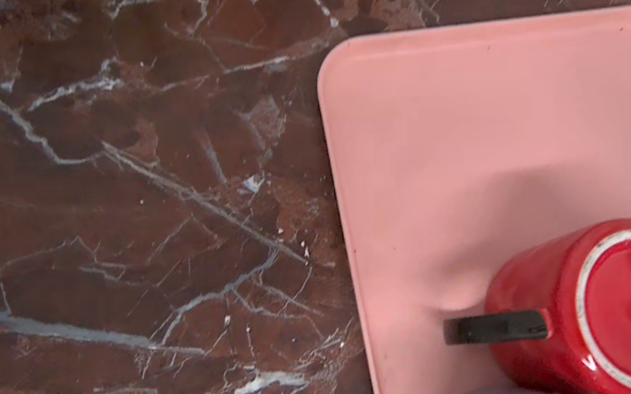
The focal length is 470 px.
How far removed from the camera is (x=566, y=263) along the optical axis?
0.207 metres

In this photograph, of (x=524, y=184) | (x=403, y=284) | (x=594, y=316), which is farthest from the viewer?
(x=524, y=184)

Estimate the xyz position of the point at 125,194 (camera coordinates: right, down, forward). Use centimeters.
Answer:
(-11.1, 0.1, 30.0)

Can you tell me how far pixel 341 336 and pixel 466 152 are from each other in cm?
13.9

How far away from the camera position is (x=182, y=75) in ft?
1.063

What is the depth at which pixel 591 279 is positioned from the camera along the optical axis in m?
0.202

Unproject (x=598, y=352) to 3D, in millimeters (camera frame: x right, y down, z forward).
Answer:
(126, 65, 192)

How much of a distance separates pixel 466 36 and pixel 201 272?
0.749 feet

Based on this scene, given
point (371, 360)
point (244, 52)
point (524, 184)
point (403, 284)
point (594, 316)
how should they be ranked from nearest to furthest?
point (594, 316) < point (371, 360) < point (403, 284) < point (524, 184) < point (244, 52)

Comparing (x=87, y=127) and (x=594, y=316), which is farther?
(x=87, y=127)

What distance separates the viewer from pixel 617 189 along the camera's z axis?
30.6 cm

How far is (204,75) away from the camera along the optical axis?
32.5cm

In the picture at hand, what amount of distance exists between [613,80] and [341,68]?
0.646ft

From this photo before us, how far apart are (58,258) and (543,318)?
26.5 cm

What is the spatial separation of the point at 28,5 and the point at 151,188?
0.138 metres

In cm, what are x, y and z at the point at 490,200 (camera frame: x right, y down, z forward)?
(11.6, 0.3, 30.1)

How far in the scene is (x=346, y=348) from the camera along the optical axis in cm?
27.6

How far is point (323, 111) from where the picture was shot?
30.3 cm

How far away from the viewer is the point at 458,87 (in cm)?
32.4

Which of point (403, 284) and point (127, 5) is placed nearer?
point (403, 284)

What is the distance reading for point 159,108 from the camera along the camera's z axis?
1.041 ft

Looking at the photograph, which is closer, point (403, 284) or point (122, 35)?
point (403, 284)

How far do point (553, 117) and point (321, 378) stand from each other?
0.227m
